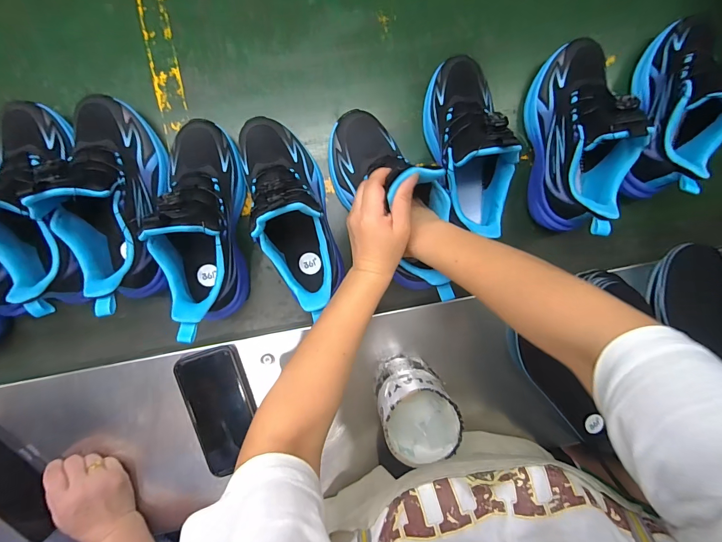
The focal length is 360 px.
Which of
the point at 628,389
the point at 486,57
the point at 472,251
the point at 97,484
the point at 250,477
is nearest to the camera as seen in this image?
the point at 628,389

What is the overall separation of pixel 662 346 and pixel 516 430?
353 mm

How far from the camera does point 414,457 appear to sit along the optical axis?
385 mm

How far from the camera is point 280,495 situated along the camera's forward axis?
24.6cm

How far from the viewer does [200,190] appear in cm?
39.3

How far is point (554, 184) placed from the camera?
1.472 feet

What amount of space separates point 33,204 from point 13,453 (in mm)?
342

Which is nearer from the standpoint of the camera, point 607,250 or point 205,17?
point 205,17

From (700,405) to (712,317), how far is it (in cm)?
43.0

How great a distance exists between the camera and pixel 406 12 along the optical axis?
47.6 cm

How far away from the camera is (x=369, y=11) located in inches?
18.64

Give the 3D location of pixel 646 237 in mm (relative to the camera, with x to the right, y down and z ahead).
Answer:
(418, -49, 522)

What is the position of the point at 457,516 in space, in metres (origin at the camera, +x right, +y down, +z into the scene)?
(0.063, 0.160, 0.233)

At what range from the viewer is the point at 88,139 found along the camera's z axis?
407 millimetres

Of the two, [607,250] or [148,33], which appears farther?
[607,250]

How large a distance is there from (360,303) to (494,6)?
0.45 metres

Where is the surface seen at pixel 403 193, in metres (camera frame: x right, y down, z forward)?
(0.041, -0.076, 0.348)

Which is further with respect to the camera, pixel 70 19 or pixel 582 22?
pixel 582 22

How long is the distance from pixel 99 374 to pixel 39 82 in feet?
1.24

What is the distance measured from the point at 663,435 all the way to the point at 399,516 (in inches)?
6.41

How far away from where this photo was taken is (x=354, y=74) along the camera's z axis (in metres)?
0.48

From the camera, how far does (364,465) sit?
48.0 cm

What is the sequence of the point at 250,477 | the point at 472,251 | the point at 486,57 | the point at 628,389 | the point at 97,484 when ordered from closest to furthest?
the point at 628,389 < the point at 250,477 < the point at 472,251 < the point at 97,484 < the point at 486,57
